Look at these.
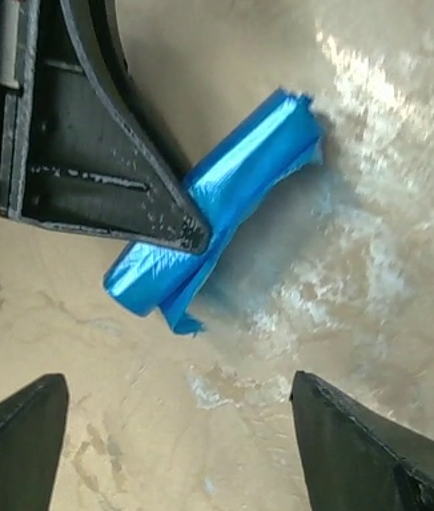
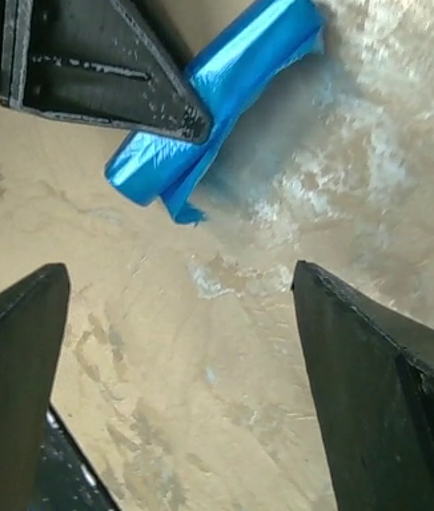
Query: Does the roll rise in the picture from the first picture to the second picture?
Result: yes
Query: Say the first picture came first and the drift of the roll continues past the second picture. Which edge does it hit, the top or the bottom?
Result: the top
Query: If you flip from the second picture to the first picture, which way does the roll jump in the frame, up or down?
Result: down
